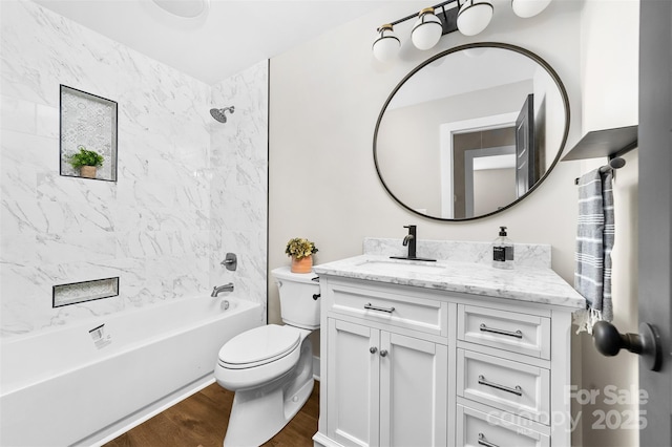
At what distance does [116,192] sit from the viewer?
2.13 metres

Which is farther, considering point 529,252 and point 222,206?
point 222,206

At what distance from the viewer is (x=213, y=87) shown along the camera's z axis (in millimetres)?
2701

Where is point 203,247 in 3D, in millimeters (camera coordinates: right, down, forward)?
(-1270, 226, 2684)

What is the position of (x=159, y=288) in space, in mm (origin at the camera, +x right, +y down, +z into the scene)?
(-1492, 544, 2365)

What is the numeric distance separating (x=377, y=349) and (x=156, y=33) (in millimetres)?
2539

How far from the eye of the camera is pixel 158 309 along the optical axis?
2293 millimetres

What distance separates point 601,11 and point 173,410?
287cm

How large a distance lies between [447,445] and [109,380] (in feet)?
5.56

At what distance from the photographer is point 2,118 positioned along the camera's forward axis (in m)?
1.64

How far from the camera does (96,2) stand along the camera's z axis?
1753 millimetres

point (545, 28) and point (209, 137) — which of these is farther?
point (209, 137)

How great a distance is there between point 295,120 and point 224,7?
31.2 inches

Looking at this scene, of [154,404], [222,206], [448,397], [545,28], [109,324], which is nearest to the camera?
[448,397]

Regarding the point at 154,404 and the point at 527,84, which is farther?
the point at 154,404

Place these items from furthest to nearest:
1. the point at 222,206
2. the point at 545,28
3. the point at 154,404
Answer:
1. the point at 222,206
2. the point at 154,404
3. the point at 545,28

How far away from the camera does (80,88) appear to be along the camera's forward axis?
195cm

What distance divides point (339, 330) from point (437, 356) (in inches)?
17.3

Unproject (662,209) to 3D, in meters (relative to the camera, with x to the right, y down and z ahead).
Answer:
(0.43, -0.02, 0.37)

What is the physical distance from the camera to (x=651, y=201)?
0.39 m

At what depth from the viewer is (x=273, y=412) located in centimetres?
155

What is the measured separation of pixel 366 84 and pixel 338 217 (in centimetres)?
90

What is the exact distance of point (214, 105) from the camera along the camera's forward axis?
8.85 ft
